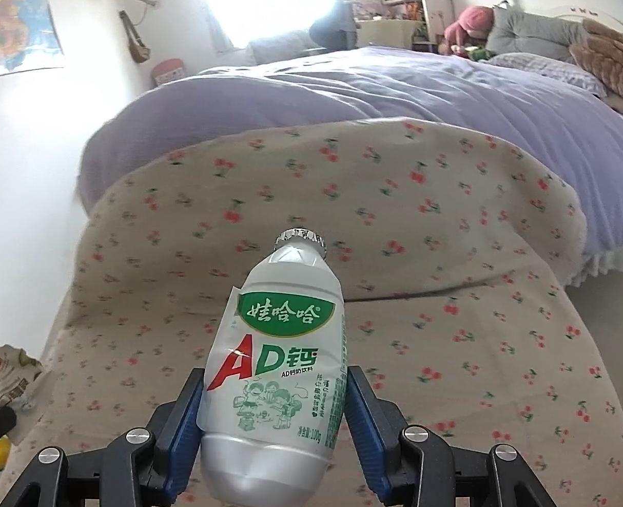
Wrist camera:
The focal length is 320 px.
Relative to the camera, the spot at pixel 353,30 sits at a depth of one hundred seventy-eight centimetres.
Measured in 3D, the distance from the spot at pixel 195,501 to the milk bottle at 275,375 is sixteen centimetres.
The range from the camera to the spot at pixel 104,96 is one hundred forty-four centimetres.
From the camera's viewpoint, the farther of the milk bottle at 275,375 and the spot at pixel 195,501 is the spot at pixel 195,501.
